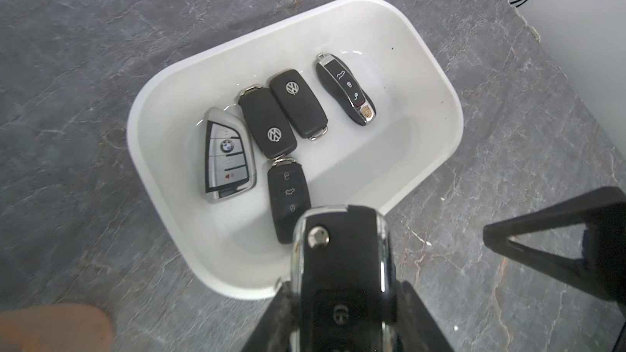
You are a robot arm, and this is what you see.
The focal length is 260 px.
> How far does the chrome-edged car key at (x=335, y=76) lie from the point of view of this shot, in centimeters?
roughly 26.1 centimeters
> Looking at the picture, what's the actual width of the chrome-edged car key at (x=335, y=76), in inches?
roughly 1.1 inches
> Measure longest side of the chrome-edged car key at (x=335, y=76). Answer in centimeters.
roughly 8.5 centimeters
